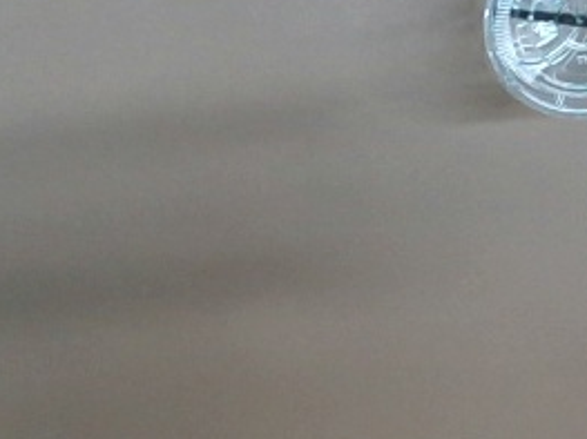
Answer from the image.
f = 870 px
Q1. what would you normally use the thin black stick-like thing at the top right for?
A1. sipping a drink

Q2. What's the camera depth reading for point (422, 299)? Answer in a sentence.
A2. It's 61.3cm away.

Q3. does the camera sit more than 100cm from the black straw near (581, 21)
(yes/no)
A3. No

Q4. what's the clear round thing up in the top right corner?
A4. it looks like a clear plastic cup with a lid.

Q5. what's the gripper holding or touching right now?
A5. nothing that can be seen

